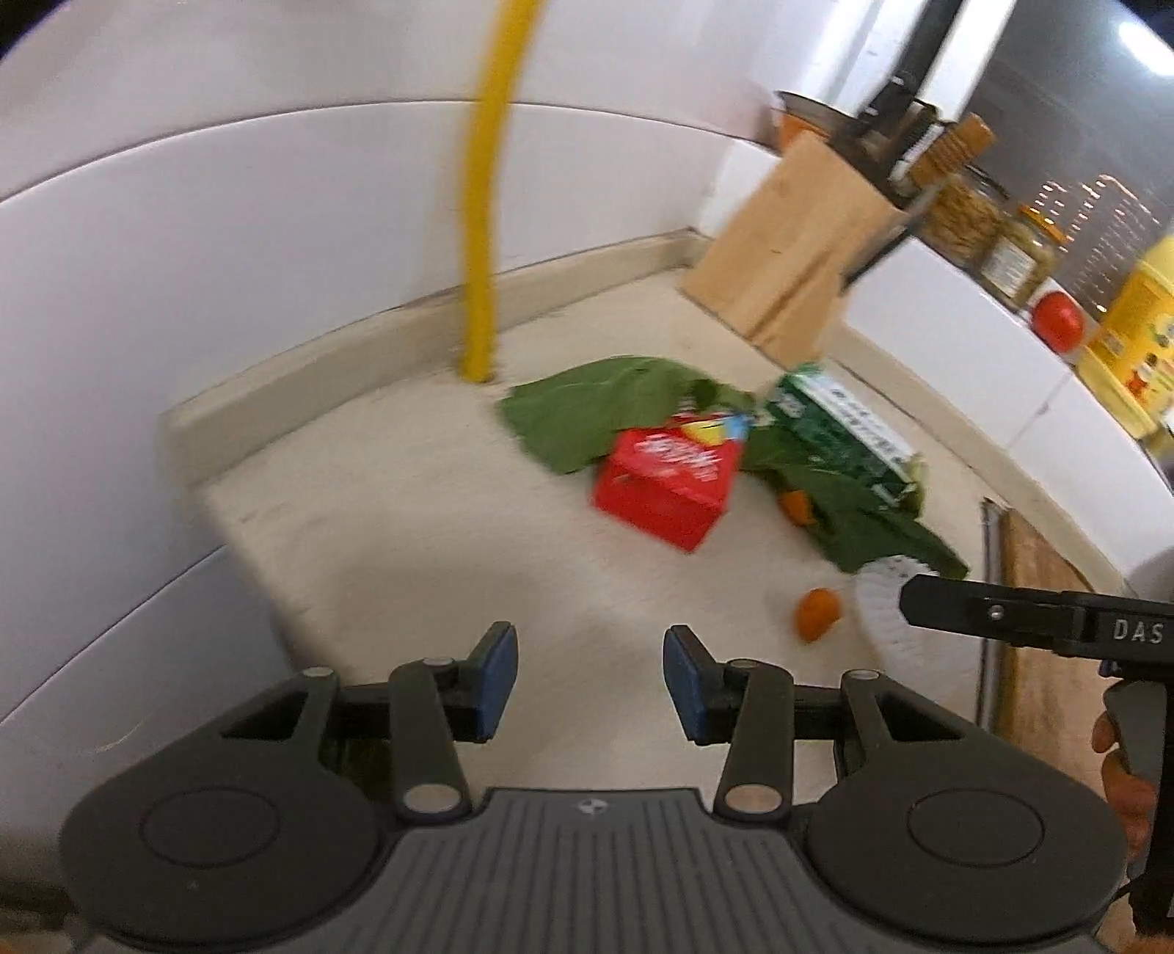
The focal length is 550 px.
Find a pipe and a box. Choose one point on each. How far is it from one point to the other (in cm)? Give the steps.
Pipe: pixel (478, 183), depth ≈ 25.9 cm
Box: pixel (666, 481), depth ≈ 27.3 cm
Gap across the image ≈ 19.3 cm
Depth gap = 27.3 - 25.9 = 1.4 cm
Total distance = sqrt(gap across the image^2 + depth gap^2) = sqrt(19.3^2 + 1.4^2) = 19.4 cm
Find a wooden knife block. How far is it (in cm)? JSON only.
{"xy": [772, 273], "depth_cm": 45.4}
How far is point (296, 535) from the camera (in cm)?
23.0
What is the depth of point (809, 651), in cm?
27.9
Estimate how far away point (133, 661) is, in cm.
25.2
